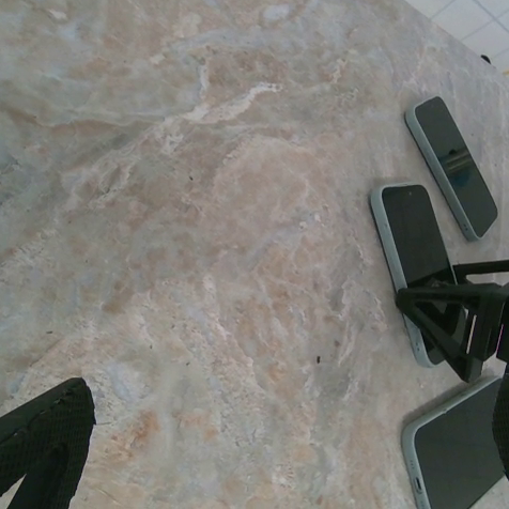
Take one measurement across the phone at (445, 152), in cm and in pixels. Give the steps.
True span ~ 14.4 cm
Edge pixels: (420, 104), (486, 230)
Apparent span = sqrt((486 - 420)**2 + (230 - 104)**2) = 142 px
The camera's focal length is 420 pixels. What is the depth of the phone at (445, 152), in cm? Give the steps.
Depth = focal length * true span / apparent span = 420 * 14.4 / 142 = 42.6 cm
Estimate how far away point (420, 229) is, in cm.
35.5
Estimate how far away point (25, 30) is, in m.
0.209
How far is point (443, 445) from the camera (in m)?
0.307
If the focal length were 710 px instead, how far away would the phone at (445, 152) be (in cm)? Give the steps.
Depth = focal length * true span / apparent span = 710 * 14.4 / 142 = 72.0 cm
